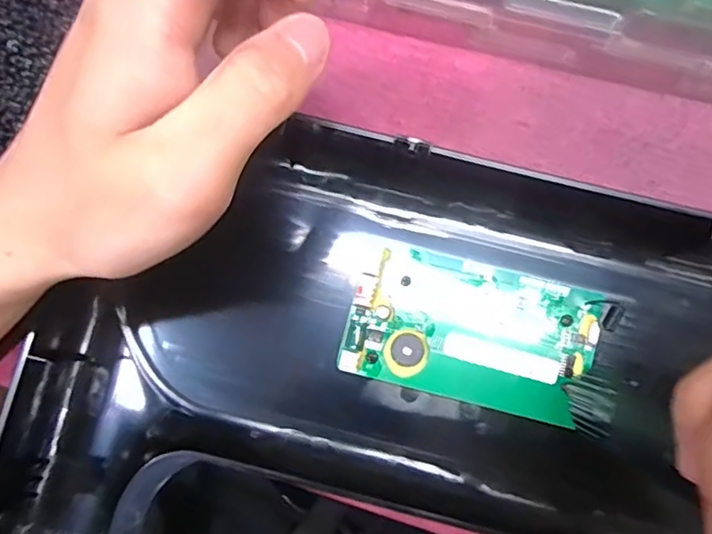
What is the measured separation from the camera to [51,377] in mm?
234

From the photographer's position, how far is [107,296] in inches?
9.51

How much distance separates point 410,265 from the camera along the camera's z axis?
0.838 ft

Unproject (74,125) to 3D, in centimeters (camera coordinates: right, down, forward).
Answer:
(-6.8, -3.4, 13.9)

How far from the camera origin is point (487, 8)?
260mm

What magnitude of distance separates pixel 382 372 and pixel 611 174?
141mm

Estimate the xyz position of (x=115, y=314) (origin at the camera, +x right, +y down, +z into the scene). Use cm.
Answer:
(-10.3, 2.1, 24.6)

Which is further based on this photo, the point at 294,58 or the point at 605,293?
the point at 605,293

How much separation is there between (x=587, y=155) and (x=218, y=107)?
0.195 m

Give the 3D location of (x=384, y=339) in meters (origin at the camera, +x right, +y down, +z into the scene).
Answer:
(0.013, 0.032, 0.251)

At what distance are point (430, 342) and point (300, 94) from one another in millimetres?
137

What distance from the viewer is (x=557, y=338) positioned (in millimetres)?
247

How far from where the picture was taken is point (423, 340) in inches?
9.80

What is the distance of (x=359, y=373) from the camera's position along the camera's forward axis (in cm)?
24.7

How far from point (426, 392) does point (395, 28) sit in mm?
175

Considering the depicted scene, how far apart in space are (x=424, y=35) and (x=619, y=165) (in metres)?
0.112

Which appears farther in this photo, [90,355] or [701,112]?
[701,112]

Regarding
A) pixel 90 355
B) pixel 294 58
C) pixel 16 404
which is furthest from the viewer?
pixel 90 355

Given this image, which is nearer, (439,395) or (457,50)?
(439,395)

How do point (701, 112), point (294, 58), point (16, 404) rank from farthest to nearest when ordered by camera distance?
point (701, 112), point (16, 404), point (294, 58)

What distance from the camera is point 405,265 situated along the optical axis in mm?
255

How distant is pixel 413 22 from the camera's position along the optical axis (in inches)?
10.98

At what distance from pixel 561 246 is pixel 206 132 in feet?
0.586
